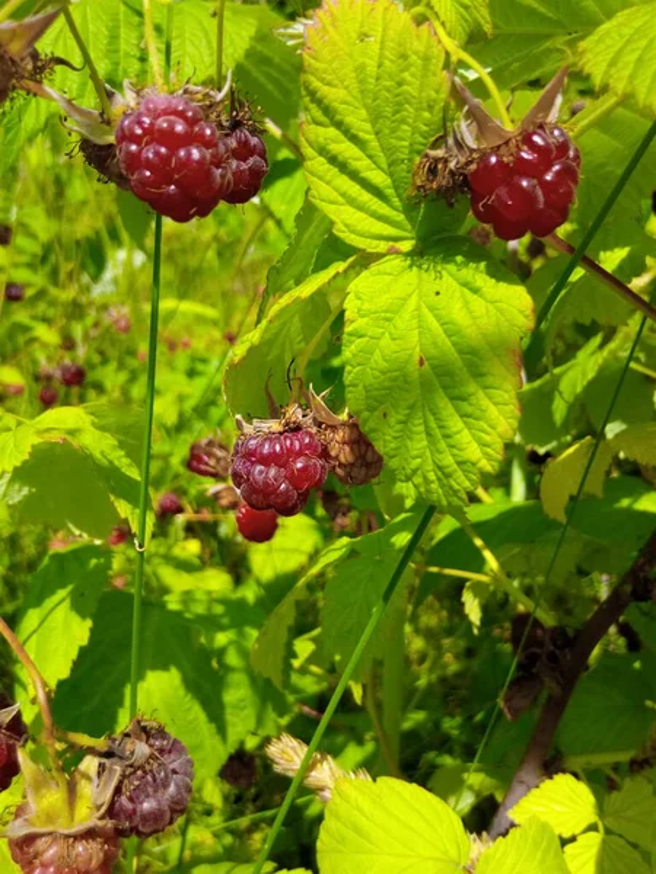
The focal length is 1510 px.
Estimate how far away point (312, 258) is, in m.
0.271
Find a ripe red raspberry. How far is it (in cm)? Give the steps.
Location: (172, 158)
Edges: (142, 102), (206, 214)
Size in the image = √((206 - 142)² + (214 - 102)²) = 129 px
Actual size ≈ 1.9 cm
Distance = focal length · actual size / size in the image = 1510 · 1.9 / 129 = 22.2 cm
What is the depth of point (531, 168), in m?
0.206
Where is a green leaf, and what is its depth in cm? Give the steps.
Location: (435, 364)
Edges: (438, 504), (443, 242)
Size in the image = √((443 - 438)² + (504 - 242)²) = 262 px
Actual size ≈ 3.9 cm
Distance = focal length · actual size / size in the image = 1510 · 3.9 / 262 = 22.5 cm
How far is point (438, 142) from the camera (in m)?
0.219
